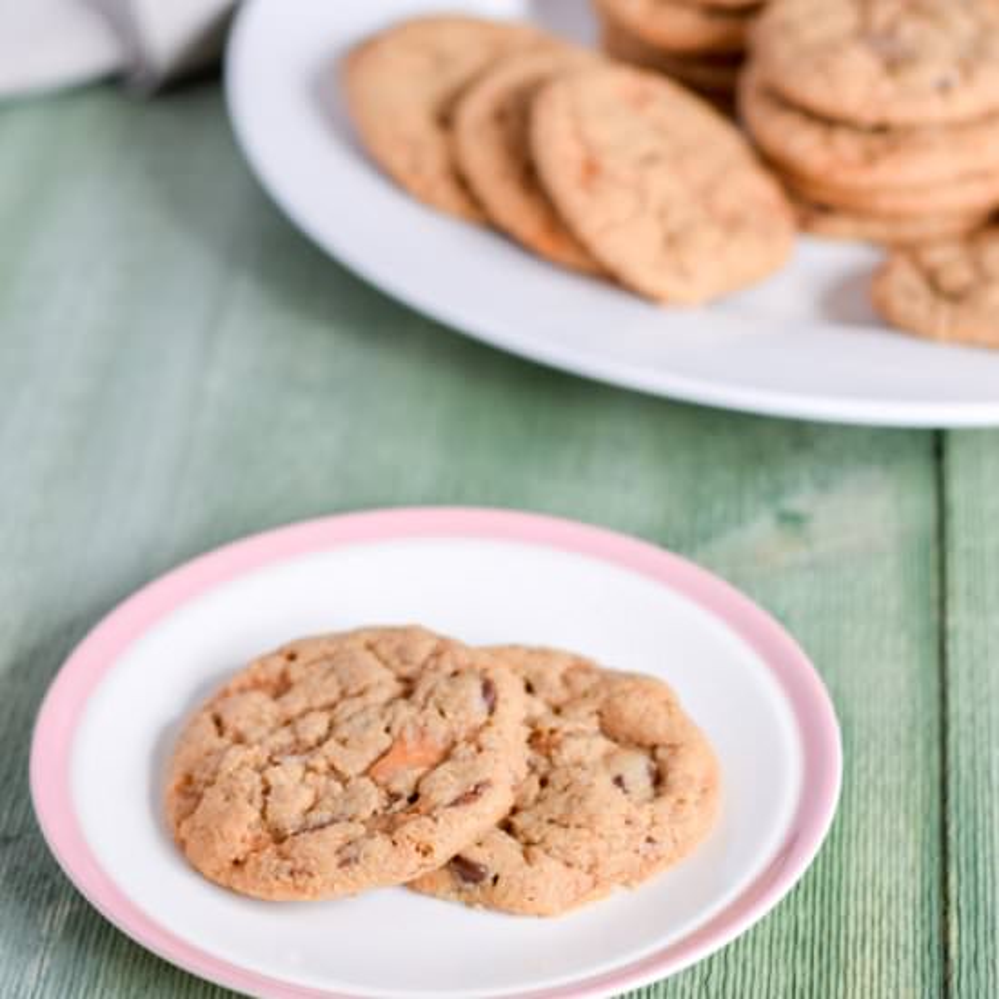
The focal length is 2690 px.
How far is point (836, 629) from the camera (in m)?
0.615
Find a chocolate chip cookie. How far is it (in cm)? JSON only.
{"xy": [347, 763], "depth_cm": 52.0}
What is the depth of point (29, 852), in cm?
55.8
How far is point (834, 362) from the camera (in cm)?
66.4
